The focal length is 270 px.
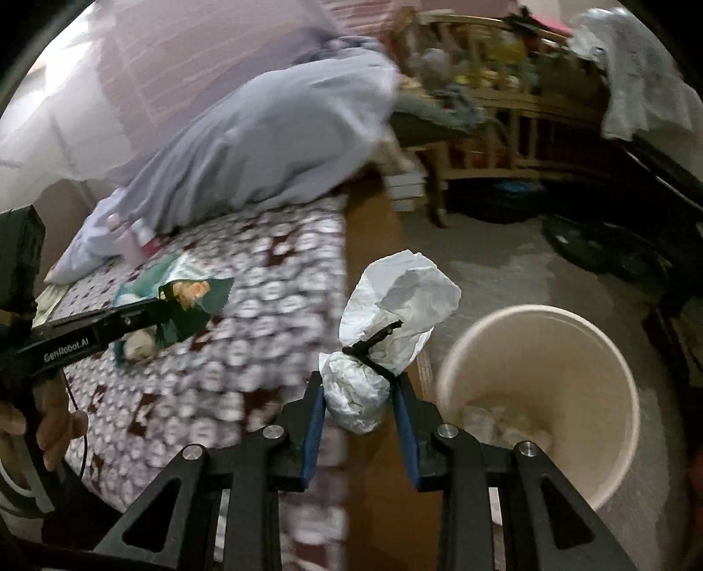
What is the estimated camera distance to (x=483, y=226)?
95.7 centimetres

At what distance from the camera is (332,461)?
161 mm

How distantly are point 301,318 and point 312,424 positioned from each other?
6.52 inches

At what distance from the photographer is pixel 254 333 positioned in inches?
10.02

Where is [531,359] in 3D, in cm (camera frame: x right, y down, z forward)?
(26.6, 7.1, 33.9)

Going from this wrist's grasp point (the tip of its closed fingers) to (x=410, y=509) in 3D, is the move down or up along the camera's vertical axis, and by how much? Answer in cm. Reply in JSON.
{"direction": "down", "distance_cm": 8.9}

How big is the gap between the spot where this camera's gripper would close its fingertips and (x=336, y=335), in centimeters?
8.6

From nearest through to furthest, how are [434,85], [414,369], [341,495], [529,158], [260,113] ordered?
[341,495]
[414,369]
[260,113]
[434,85]
[529,158]

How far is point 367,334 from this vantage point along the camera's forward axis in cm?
10.7

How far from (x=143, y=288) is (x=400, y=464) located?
1.624 ft

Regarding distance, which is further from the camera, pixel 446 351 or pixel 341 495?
pixel 446 351

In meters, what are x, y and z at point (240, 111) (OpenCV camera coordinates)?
(-0.161, -0.286, 0.283)

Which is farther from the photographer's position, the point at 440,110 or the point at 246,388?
the point at 440,110

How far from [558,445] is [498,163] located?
92.8cm

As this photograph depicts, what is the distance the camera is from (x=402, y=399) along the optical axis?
9.8cm

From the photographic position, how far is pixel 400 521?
13.2 cm

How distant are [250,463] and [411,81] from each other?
22.16 inches

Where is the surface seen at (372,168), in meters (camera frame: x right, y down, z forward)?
(0.029, -0.230, 0.392)

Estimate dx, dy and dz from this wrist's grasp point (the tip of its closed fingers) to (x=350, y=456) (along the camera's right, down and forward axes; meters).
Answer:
(-0.003, 0.062, 0.038)

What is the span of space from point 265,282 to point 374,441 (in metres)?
0.217

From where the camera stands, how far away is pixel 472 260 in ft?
2.835

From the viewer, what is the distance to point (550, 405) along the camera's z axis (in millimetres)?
357

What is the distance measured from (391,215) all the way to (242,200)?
255mm

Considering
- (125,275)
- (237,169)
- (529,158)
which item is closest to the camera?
(237,169)

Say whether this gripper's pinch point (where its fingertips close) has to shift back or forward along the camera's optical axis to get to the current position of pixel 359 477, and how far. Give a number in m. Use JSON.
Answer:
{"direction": "forward", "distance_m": 0.028}

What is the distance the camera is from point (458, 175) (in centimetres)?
84.4

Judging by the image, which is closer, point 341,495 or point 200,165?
point 341,495
